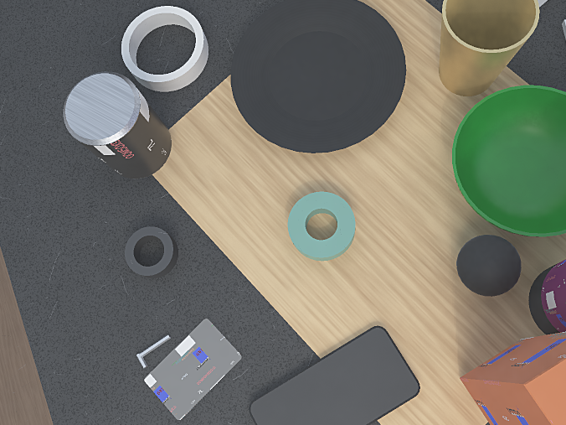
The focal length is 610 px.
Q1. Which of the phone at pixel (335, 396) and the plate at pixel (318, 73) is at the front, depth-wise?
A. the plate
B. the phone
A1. B

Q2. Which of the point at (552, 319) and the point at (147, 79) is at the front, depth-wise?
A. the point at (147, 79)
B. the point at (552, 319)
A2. B

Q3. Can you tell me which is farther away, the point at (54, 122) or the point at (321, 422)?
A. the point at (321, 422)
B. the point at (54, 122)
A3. B

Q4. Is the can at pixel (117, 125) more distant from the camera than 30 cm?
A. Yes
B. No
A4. A

